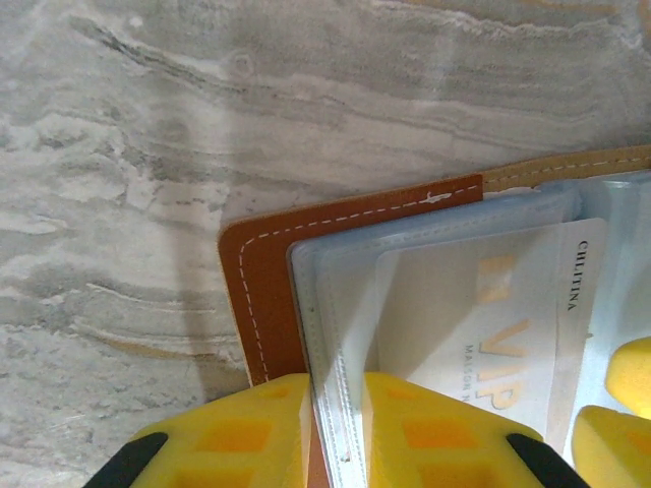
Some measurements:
Is the point at 460,362 more distant from the camera than 200 millimeters? Write 1 for yes and 0 for no.
Answer:
0
Could you estimate how far the point at 230,191 is from the camera in millimetres? Leave out the unit.
Answer:
76
Work out how far the point at 117,236 is from the camera's viewpoint. (in millimetres) Leave out the unit.
Answer:
73
Please verify whether the lens is less than 42 millimeters from the point at 519,212. Write 1 for yes and 0 for no.
Answer:
0
How much distance separates the camera from the point at 598,351 in millimetres? Leave out the unit.
Answer:
104
